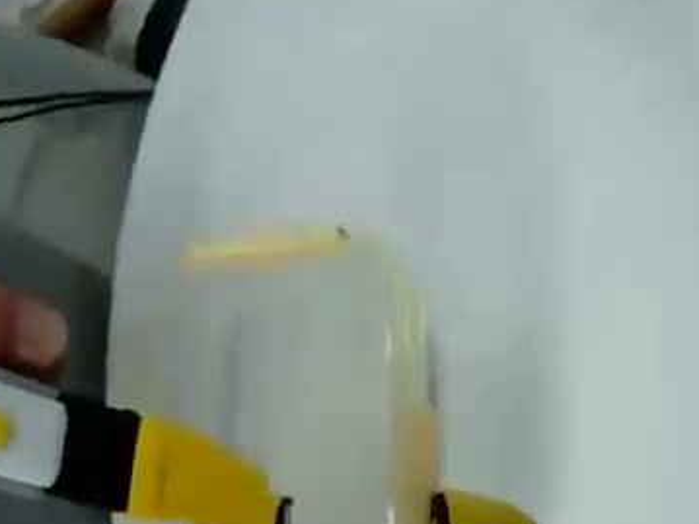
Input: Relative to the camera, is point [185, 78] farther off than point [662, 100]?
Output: Yes.
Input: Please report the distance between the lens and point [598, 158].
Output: ~18.9 centimeters.
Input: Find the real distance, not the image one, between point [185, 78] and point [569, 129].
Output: ~27.8 centimeters.
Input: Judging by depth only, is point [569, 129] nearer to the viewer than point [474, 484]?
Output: No.
